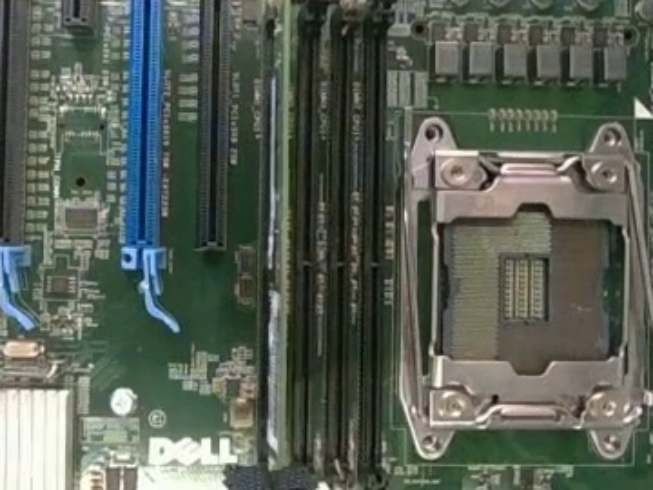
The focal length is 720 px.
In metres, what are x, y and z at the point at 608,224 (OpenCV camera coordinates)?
(0.085, -0.007, 0.230)

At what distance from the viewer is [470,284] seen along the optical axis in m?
0.22

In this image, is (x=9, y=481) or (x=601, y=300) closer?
(x=9, y=481)

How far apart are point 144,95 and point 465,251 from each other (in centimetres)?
10.7

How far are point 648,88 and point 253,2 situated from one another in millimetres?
126

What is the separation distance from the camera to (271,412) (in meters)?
0.20

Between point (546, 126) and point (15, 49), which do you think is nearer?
point (15, 49)

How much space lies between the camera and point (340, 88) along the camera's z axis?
0.22 m

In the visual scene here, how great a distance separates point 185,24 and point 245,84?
0.03 m

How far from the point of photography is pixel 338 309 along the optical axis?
8.56 inches

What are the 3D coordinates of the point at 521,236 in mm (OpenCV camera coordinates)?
(58, -3, 225)

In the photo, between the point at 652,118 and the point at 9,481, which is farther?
the point at 652,118

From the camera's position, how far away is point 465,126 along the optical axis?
0.23m

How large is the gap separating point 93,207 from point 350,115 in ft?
0.27

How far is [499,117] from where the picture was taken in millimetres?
227

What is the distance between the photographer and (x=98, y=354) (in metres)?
0.21

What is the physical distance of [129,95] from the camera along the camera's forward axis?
20.3 cm

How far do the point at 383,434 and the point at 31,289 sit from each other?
0.376ft

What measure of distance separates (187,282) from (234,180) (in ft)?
0.11

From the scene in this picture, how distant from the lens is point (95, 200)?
0.682 feet

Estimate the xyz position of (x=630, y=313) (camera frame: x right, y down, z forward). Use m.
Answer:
(0.092, 0.021, 0.232)
